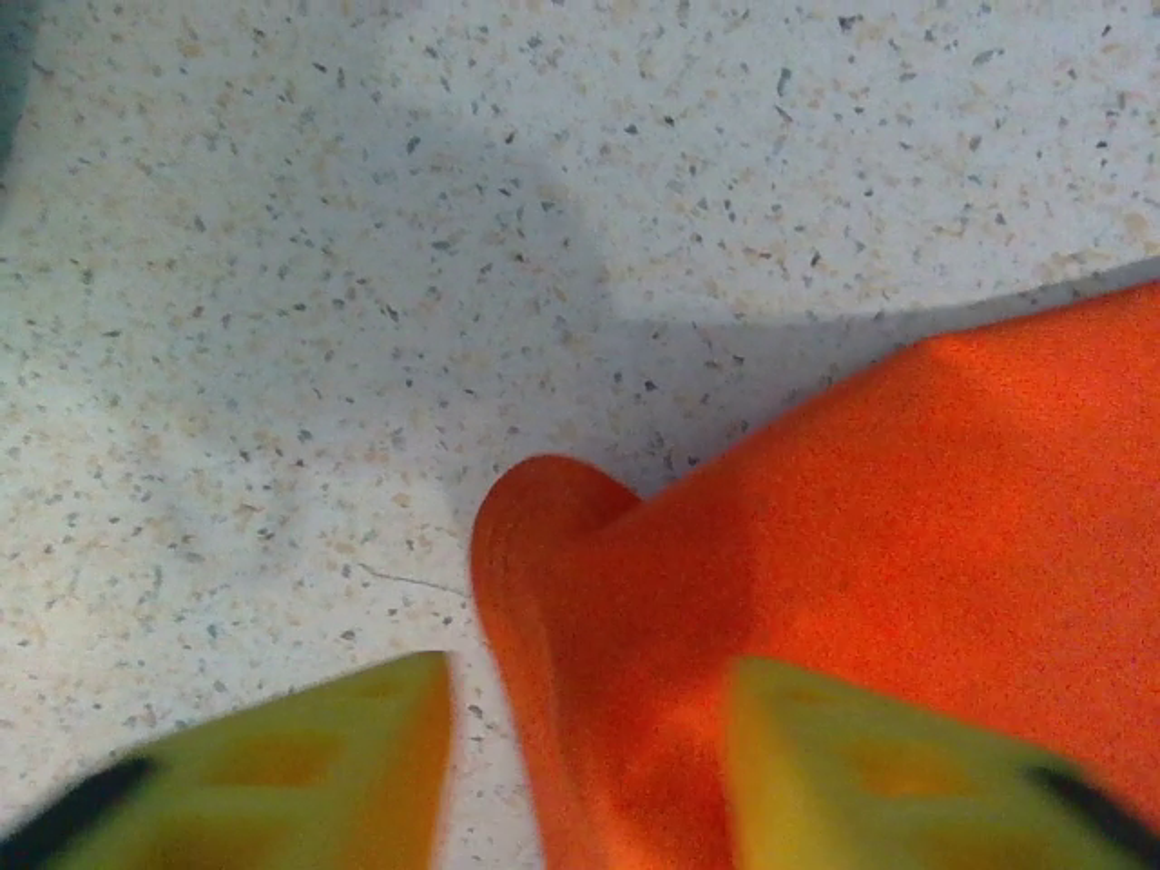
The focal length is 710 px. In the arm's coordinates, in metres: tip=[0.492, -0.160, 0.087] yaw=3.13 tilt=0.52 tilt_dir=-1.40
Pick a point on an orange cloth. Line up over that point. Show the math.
Orange cloth: pixel (936, 535)
Spot straight below the gripper: (615, 614)
Gap right in the picture ≈ 0.063 m
Gap up in the picture ≈ 0.016 m
Picture right, in the arm's axes = (cos(yaw), sin(yaw)) = (cos(3.13), sin(3.13)) = (-1.000, 0.012)
Picture up, in the arm's axes = (-sin(yaw), cos(yaw)) = (-0.012, -1.000)
Move = gap right × picture right + gap up × picture up = 0.063 × (-1.000, 0.012) + 0.016 × (-0.012, -1.000) = (-0.063, -0.015) m
New position = tip + move = (0.492, -0.160) + (-0.063, -0.015) = (0.429, -0.175) m
Distance to move = √((-0.063)² + (-0.015)²) = 0.065 m
Lined up before moving (within 0.02 m)? 0.065 ≥ 0.02, so no
